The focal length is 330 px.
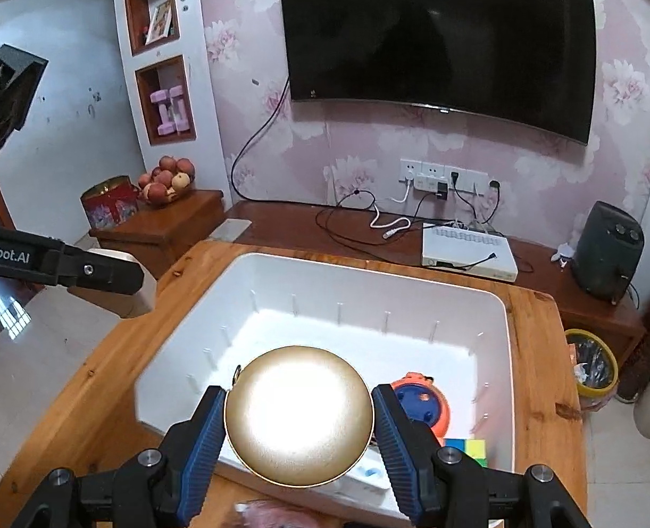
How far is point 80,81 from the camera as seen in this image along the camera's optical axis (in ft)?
5.21

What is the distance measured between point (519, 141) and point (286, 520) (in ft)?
3.98

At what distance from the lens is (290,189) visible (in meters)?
1.36

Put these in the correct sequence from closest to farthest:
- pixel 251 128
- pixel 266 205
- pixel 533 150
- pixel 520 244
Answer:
1. pixel 533 150
2. pixel 520 244
3. pixel 251 128
4. pixel 266 205

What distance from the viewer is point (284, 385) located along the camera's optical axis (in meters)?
0.10

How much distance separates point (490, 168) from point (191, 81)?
1162 mm

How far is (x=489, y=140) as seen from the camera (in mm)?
991

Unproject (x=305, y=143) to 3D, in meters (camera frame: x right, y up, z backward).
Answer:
(-0.069, 0.471, -1.221)

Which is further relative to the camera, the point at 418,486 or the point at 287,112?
the point at 287,112

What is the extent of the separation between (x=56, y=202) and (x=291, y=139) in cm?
178.1

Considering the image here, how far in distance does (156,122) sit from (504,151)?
141.9 cm

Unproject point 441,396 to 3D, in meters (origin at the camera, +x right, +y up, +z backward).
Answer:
(0.110, -0.119, -0.274)

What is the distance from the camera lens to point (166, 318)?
0.42 metres

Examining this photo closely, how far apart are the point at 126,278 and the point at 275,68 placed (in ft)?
3.91

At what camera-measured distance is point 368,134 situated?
3.710 ft

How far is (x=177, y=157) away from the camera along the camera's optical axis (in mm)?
1287

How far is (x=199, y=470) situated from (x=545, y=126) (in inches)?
47.30

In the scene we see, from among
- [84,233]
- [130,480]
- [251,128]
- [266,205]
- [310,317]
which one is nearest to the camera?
[130,480]

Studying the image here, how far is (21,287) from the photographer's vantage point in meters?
1.56

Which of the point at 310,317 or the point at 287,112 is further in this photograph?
the point at 287,112

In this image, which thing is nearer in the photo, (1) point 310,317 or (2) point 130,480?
(2) point 130,480

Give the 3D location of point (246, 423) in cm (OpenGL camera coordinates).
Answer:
(-2.6, -5.2, -9.7)

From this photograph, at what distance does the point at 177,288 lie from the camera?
1.579 feet
